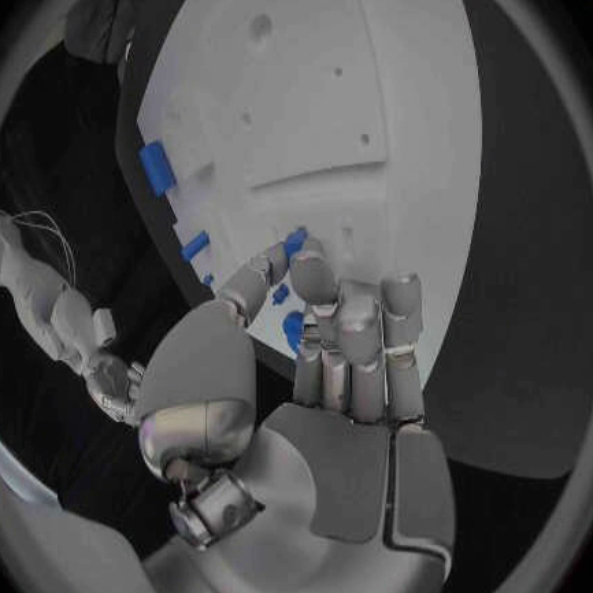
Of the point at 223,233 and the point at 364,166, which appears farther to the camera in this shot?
the point at 223,233

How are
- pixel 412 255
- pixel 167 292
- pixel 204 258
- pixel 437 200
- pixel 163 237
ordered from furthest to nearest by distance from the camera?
pixel 167 292, pixel 163 237, pixel 204 258, pixel 412 255, pixel 437 200

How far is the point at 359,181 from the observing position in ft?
0.314

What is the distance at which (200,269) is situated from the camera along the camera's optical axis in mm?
285

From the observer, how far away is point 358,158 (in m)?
0.083

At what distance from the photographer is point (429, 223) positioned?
0.279ft

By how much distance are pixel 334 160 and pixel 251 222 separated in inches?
3.76

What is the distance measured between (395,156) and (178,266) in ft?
1.529

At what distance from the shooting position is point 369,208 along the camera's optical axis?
98 mm

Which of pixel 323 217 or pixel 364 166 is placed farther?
pixel 323 217

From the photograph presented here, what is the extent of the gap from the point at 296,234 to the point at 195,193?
153 mm

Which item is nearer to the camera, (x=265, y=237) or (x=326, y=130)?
(x=326, y=130)

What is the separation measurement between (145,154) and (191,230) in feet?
0.359

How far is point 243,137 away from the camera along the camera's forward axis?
0.369ft

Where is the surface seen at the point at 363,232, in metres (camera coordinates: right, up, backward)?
(0.041, 0.032, -0.107)

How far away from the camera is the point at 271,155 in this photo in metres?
0.108

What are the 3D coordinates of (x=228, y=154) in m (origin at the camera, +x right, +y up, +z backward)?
(-0.056, 0.095, -0.130)

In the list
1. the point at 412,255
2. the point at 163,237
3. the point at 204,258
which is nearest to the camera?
the point at 412,255

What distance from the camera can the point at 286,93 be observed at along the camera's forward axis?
0.079 metres

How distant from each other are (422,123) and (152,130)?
294 mm

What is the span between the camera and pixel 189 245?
193mm

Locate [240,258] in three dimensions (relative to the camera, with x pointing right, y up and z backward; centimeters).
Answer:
(-6.4, 3.5, -20.4)

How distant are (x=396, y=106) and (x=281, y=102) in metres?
0.062
